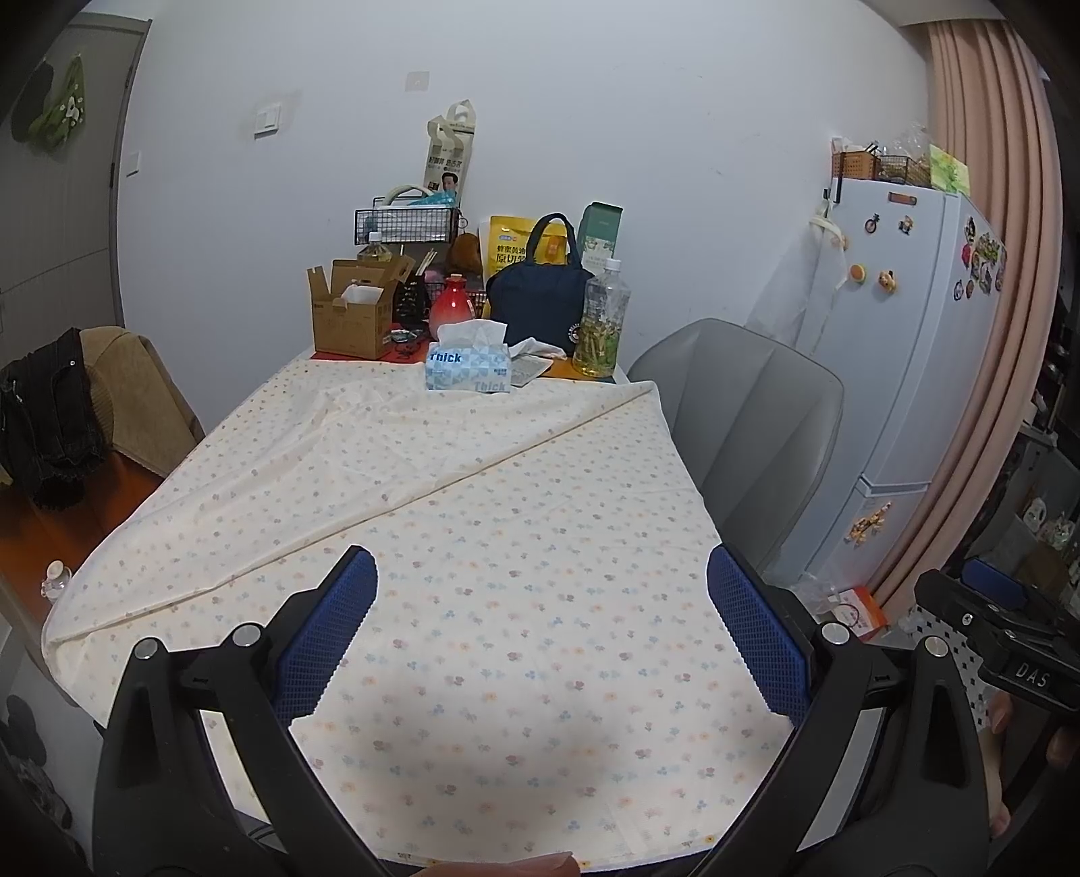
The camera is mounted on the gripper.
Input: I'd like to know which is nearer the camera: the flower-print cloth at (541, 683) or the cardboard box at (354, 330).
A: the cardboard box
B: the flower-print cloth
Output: B
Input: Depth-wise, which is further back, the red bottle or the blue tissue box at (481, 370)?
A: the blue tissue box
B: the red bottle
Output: B
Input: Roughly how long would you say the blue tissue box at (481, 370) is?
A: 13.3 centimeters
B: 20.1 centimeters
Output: A
